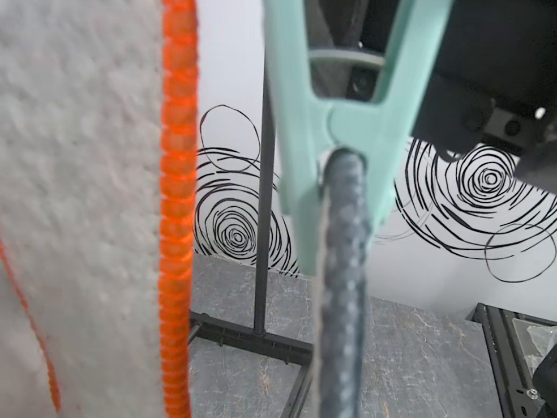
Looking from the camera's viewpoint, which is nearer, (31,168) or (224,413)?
(31,168)

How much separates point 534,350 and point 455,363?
161 mm

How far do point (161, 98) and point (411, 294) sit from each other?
73.2 cm

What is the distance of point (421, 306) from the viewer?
0.734m

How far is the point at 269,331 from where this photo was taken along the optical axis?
23.72 inches

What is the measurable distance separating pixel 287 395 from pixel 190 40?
487 millimetres

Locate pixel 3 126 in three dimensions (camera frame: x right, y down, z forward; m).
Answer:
(-0.069, -0.019, 0.111)

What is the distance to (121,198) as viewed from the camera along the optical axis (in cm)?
10.2

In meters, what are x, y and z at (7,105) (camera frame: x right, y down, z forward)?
(-0.066, -0.023, 0.109)

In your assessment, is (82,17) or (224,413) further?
(224,413)

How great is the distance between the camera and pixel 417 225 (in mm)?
688

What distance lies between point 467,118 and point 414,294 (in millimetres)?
669

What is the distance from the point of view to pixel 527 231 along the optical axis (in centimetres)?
62.4

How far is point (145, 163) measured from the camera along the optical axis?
0.097 meters

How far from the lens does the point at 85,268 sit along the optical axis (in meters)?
0.114

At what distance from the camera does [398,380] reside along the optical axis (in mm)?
519

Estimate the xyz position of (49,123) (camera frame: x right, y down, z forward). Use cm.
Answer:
(-5.3, -1.8, 10.2)

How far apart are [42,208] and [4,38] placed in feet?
0.123

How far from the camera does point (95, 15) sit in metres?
0.088
